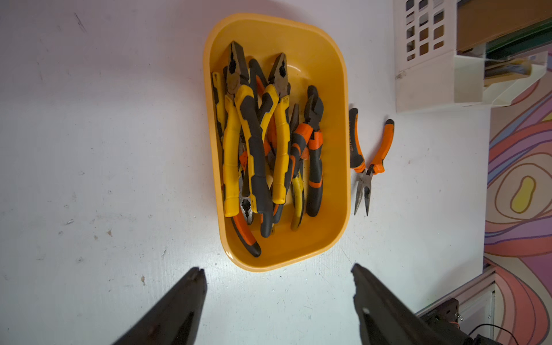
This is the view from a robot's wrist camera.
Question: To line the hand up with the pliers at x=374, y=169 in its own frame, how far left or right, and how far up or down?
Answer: 16.6 cm to the right; 6.0 cm down.

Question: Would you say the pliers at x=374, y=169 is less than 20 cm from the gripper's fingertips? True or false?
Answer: False.

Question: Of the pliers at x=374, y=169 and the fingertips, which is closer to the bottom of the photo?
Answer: The fingertips.

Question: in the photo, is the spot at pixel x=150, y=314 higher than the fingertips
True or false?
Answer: False.

